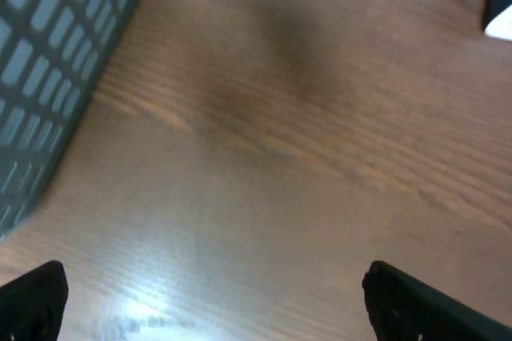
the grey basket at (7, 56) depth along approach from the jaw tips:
10.4 centimetres.
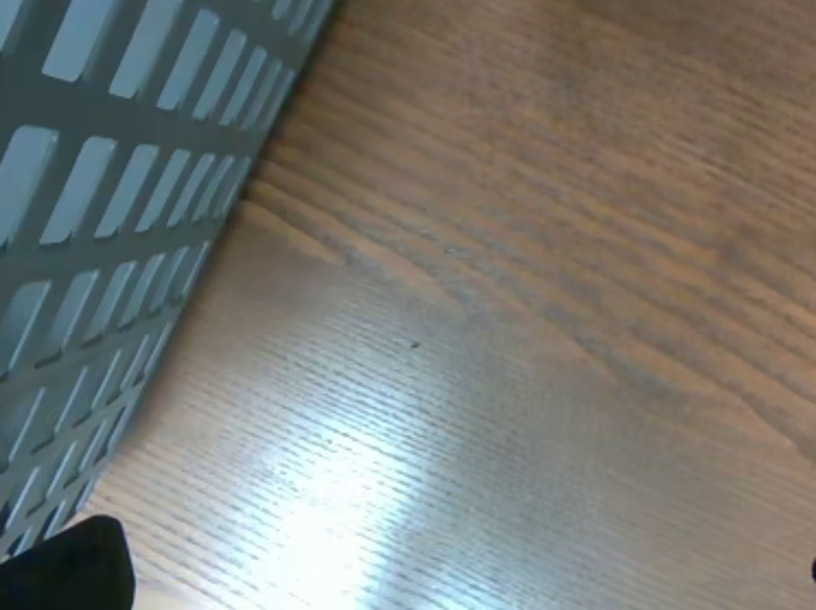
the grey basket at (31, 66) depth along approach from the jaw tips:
5.9 centimetres.
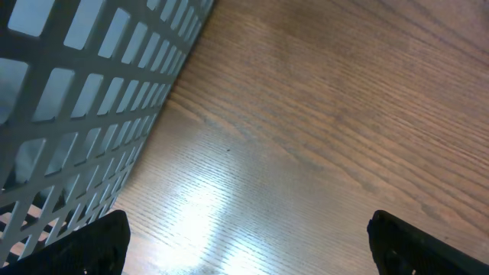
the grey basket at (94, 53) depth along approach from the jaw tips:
5.9 centimetres.
